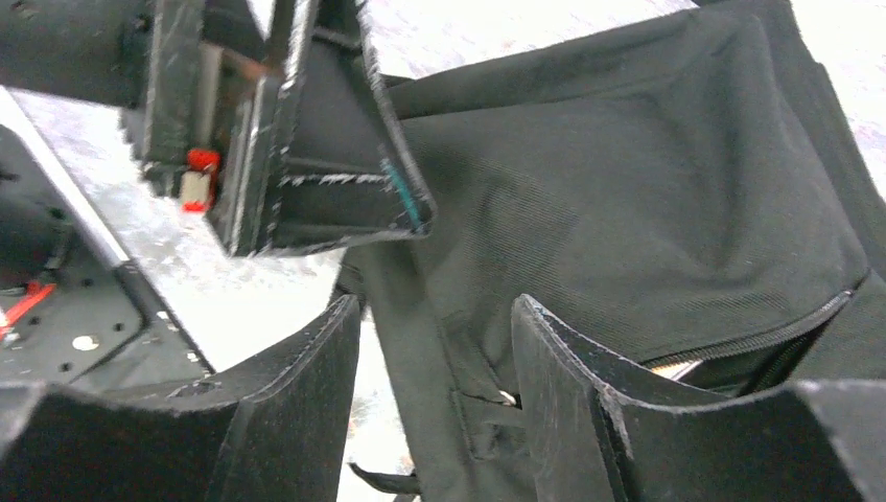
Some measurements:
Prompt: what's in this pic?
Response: A wrist-camera view of dark gripper fingers over a dark fabric item with a zipper, lying on a pale mottled surface, with black mechanical parts with red bits at the left.

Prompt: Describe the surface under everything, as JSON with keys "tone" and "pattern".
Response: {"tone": "pale", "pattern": "mottled"}

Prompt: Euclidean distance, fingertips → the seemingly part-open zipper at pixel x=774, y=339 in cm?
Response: The seemingly part-open zipper at pixel x=774, y=339 is located 13.7 cm from the end effector's fingertips.

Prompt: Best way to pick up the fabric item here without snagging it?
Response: Pinch a loose fold, away from the zipper.

